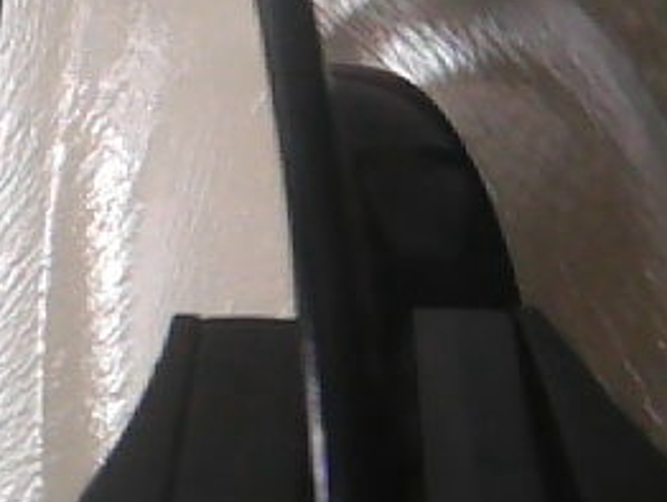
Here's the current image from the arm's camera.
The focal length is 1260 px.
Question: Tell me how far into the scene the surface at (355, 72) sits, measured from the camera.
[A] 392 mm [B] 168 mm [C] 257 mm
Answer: C

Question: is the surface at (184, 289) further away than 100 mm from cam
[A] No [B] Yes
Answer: B

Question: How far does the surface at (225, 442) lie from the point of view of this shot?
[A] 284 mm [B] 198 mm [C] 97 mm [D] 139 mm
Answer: C

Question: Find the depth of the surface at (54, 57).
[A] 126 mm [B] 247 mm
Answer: B

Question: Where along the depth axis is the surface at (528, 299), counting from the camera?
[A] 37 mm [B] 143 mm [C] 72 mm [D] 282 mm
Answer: D

